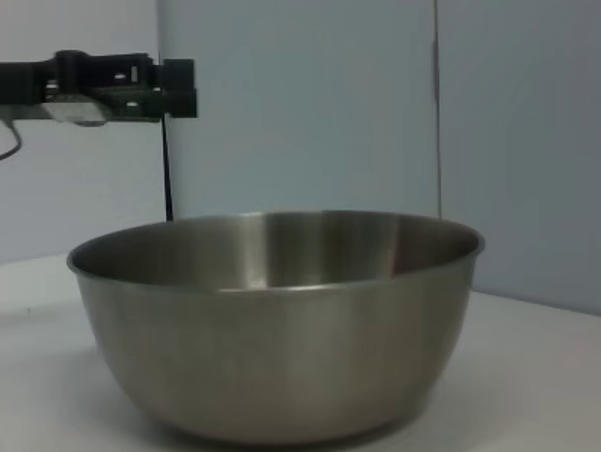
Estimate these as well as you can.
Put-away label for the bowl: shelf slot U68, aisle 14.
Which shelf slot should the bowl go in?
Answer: U68
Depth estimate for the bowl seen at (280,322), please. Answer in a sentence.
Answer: The depth of the bowl seen at (280,322) is 39.2 cm.
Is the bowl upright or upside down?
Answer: Upright
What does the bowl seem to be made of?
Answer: Shiny metal, like stainless steel
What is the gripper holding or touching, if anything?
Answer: Nothing that can be seen
